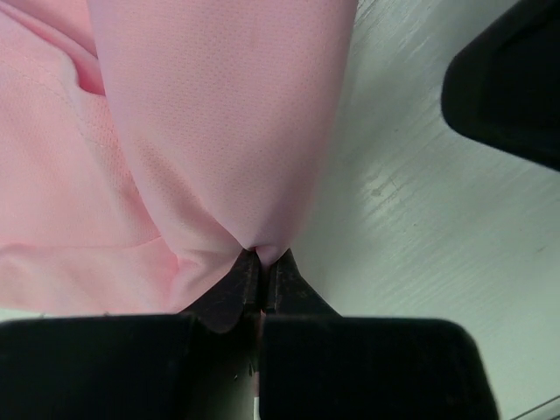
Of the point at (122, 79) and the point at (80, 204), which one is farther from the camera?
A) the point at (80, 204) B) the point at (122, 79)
A) the point at (80, 204)
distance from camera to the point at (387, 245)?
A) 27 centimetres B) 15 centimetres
B) 15 centimetres
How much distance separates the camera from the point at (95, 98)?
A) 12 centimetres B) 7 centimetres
A) 12 centimetres
